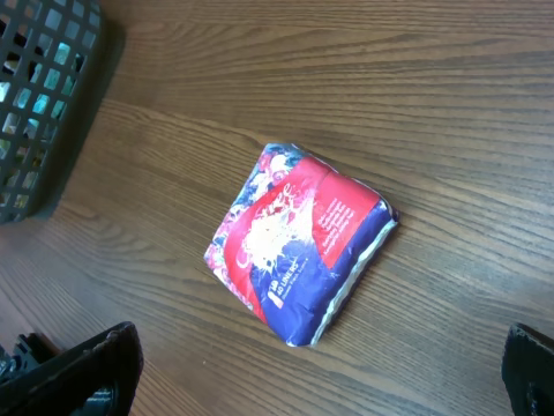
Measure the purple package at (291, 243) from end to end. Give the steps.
Real size ≈ 13.1 cm
Edges: (249, 308), (339, 173)
Size in the image = √((339 − 249)² + (308 − 173)²) = 162 px
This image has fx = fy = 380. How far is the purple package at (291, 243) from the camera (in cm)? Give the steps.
Depth = focal length × real size ÷ size in the image = 380 × 13.1 ÷ 162 = 30.7 cm
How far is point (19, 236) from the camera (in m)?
0.629
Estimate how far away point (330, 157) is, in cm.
35.3
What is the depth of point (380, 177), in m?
0.325
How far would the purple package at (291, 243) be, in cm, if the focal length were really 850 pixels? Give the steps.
Depth = focal length × real size ÷ size in the image = 850 × 13.1 ÷ 162 = 68.7 cm
